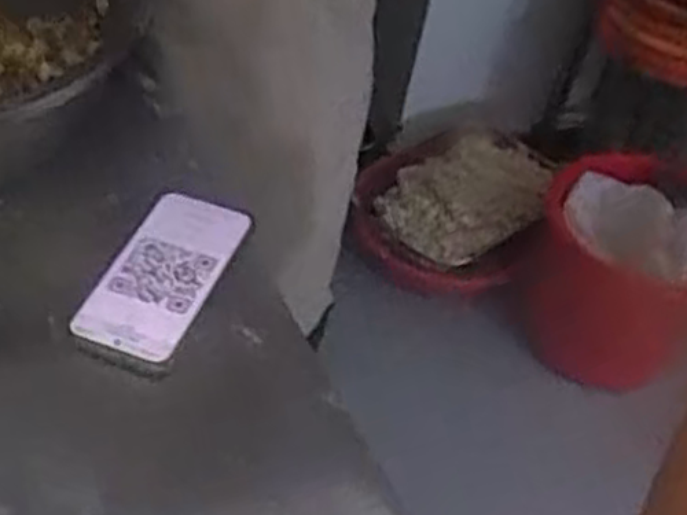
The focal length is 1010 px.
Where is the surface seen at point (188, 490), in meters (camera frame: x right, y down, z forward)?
(-0.091, 0.138, 0.589)

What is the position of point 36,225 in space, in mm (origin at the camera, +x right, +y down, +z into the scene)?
(-229, -24, 741)

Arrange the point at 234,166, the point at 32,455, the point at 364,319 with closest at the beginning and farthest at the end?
the point at 32,455
the point at 234,166
the point at 364,319

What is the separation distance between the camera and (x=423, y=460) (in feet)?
5.598

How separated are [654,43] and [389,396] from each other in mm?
715

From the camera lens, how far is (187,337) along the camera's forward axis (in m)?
0.648

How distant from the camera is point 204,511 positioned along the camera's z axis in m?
0.578

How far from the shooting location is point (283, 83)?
96.1 centimetres

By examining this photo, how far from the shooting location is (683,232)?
1.598 metres

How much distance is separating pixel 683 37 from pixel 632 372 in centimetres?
56.7

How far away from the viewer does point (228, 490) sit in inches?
23.36

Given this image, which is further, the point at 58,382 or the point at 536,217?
the point at 536,217

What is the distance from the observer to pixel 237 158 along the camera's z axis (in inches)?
36.73

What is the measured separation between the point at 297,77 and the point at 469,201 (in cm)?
89.3

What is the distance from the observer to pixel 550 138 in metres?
2.168

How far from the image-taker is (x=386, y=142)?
1.936 meters

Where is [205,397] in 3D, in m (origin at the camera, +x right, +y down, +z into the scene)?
(-0.088, 0.089, 0.638)

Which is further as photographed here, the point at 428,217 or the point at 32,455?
the point at 428,217

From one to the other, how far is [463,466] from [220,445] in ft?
3.794

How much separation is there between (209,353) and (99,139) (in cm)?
19.8

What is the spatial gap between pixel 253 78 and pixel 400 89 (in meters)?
1.030

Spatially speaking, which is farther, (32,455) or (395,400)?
(395,400)

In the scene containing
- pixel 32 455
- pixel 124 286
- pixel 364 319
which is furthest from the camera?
pixel 364 319
